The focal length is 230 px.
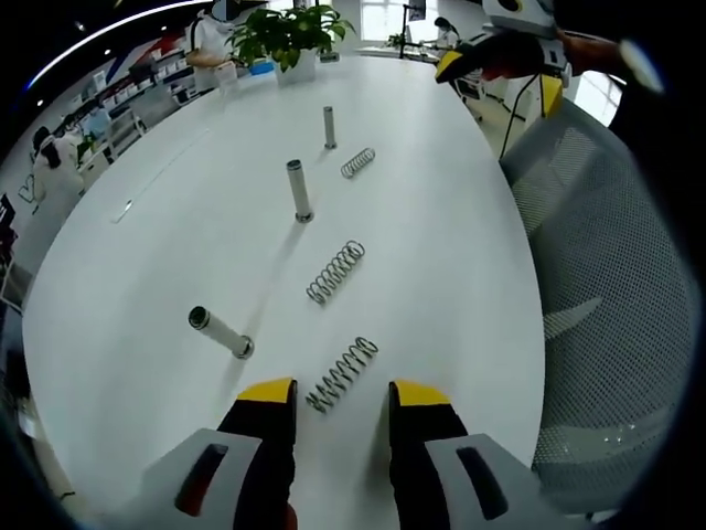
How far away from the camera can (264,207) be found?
0.716 feet

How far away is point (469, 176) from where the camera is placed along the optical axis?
0.244 metres

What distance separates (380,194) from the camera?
0.221 metres

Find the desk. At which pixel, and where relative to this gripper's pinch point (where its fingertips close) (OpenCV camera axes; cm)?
[441,220], offset (8.5, -11.0, 8.6)

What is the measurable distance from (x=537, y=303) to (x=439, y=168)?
0.625ft

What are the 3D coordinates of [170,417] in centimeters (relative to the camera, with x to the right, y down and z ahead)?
(-13.3, 10.7, 11.2)

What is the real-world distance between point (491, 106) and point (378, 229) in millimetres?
4912

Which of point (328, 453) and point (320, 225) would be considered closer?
point (328, 453)

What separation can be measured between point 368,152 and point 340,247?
5.69 inches

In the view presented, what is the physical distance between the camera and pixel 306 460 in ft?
0.348

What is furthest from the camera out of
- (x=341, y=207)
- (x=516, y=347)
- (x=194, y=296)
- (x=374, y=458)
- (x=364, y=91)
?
(x=364, y=91)

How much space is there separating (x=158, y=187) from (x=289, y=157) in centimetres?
24.0

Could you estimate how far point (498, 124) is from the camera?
2.321m

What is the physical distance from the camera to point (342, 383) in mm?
133

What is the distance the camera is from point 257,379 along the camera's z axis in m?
0.134

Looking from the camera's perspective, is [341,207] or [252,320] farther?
[341,207]

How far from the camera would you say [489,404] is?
11.8cm

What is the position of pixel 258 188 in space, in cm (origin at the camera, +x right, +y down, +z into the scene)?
(-9.9, -9.8, 23.6)
